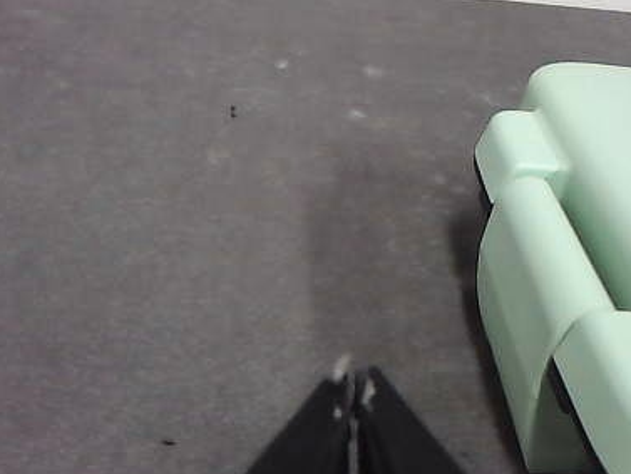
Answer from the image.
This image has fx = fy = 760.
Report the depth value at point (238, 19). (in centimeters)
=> 59 cm
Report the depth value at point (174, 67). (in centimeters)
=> 50 cm
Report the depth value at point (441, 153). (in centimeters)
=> 44 cm
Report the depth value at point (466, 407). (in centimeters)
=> 28 cm
